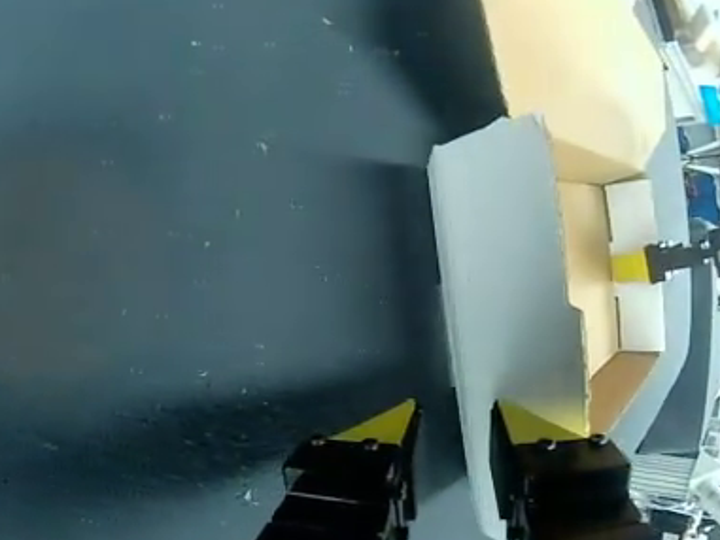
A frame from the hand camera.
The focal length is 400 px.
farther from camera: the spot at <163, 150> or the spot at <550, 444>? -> The spot at <163, 150>
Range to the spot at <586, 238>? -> 23.1 centimeters
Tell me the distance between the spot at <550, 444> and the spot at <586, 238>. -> 20.1 centimeters
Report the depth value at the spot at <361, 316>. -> 13.1 centimeters
